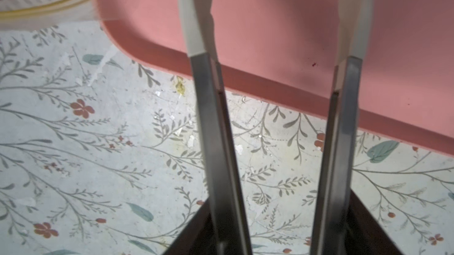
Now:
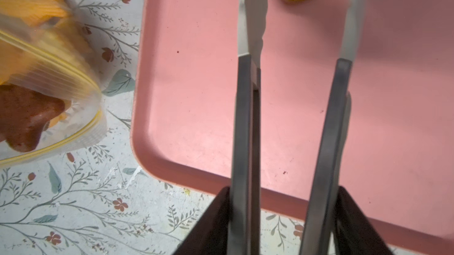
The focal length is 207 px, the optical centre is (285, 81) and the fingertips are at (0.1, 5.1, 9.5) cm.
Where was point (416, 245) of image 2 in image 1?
[450, 149]
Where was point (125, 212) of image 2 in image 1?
[90, 119]
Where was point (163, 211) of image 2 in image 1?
[147, 117]
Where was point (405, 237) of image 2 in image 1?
[439, 142]
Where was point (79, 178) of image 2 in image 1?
[13, 69]
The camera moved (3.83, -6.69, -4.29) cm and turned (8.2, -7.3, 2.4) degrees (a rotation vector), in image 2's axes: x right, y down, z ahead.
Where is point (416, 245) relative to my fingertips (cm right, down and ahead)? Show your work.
Match in image 1: (450, 149)
Lens distortion: small
Without the rotation = (450, 149) rotated by (-8.2, 7.3, -2.4) degrees = (515, 186)
Shift in x = 515 - 416 = 99 px
Pixels from centre = 515 - 285 = 230 px
Depth = (focal length * move right - pixels from centre * move ahead) / shift = (207 * 3.83 - 230 * (-4.29)) / 99 = (792.81 - (-986.7)) / 99 = 1779.51 / 99 = 18.0 cm
Right of the camera ≈ 11.4 cm
Down from the camera ≈ 13.3 cm
From the fingertips = (right, down, depth) - fingertips = (11.4, 13.3, 18.0) - (0.1, 5.1, 9.5) = (11.3, 8.2, 8.5) cm
If I closed now, would that point be between the fingertips? no
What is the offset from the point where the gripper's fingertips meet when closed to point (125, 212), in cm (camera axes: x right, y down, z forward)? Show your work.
Match in image 1: (90, 119)
Lens distortion: small, but non-square pixels can throw off triangulation
Depth by eye ≈ 20.2 cm
Right of the camera ≈ -15.7 cm
Down from the camera ≈ 12.0 cm
From the fingertips = (right, down, depth) - fingertips = (-15.7, 12.0, 20.2) - (0.1, 5.1, 9.5) = (-15.8, 6.9, 10.7) cm
If I closed now, would that point be between the fingertips? no
